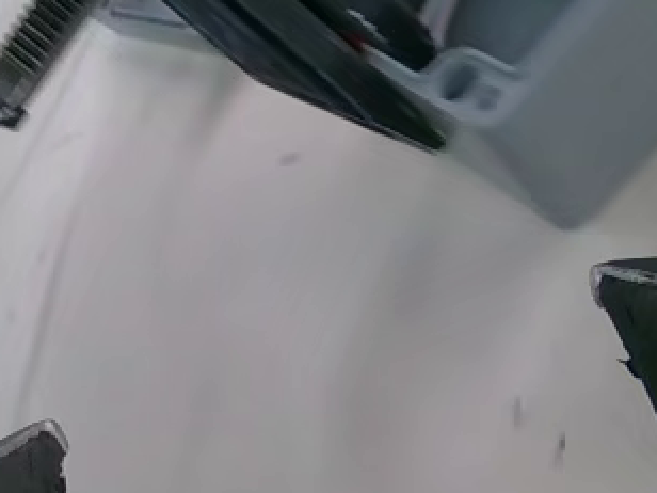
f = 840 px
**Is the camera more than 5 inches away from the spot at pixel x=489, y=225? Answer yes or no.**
yes

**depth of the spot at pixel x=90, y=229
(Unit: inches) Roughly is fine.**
11 inches

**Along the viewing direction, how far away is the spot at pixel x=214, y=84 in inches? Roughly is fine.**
11 inches

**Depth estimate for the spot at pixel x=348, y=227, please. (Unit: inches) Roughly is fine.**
8 inches

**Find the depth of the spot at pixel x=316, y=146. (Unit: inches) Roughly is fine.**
9 inches

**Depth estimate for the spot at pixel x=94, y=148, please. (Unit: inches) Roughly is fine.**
11 inches

